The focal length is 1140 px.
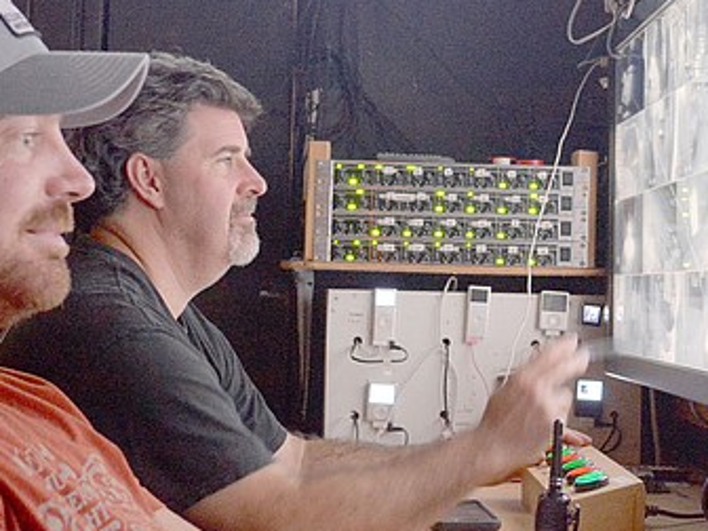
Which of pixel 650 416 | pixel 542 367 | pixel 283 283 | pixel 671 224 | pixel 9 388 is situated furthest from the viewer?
pixel 283 283

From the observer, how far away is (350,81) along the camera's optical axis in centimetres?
344

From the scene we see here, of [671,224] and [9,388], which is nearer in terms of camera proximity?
[9,388]

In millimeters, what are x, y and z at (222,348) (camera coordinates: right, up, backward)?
(-259, -165, -2244)

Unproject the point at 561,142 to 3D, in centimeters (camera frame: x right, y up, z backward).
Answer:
(57, 33, -311)

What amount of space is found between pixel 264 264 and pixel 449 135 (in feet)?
2.21

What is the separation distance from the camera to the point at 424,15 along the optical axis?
345cm

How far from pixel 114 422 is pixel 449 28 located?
2212 mm

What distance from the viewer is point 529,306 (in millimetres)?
2812

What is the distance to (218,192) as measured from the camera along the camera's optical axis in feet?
6.76

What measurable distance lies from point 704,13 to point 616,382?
1.23 metres

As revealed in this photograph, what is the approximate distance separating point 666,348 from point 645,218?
0.30 metres

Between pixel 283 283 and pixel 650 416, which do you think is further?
pixel 283 283

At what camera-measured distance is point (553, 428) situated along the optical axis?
5.07ft

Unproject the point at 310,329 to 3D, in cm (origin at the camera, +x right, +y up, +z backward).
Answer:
(-12, -18, -311)

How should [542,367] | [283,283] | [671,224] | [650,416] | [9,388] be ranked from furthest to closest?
[283,283] → [650,416] → [671,224] → [542,367] → [9,388]

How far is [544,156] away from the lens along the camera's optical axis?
3.40 m

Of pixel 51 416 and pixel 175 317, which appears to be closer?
pixel 51 416

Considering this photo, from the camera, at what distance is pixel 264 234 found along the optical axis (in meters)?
3.39

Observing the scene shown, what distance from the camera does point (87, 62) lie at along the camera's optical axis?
46.4 inches

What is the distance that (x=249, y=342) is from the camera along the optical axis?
3377 millimetres

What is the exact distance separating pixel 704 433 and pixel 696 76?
1074mm

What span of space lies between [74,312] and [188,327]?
1.74 ft
